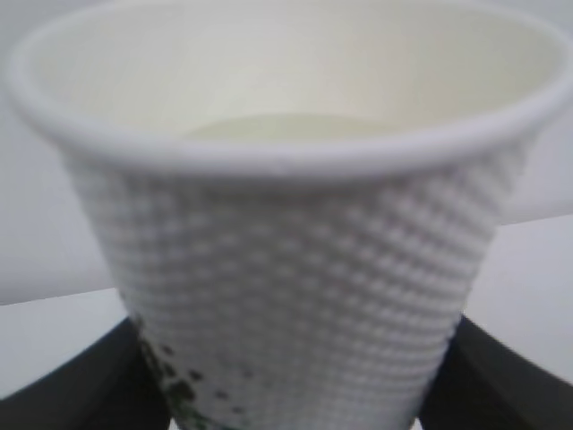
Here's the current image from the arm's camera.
Measured from the camera, pixel 515,300 is 12.9 in away.
Measured in 3D, the distance from pixel 515,300 to pixel 53,267 is 13.3 in.
The real-world distance between pixel 470,346 and pixel 508,308 is approximately 10.9 in.
From the look of it, pixel 508,308 is 12.6 in from the camera.
Looking at pixel 35,356 and pixel 571,312, what sits nearer the lens is pixel 35,356.
Pixel 498,378 sits 2.8 in from the camera.
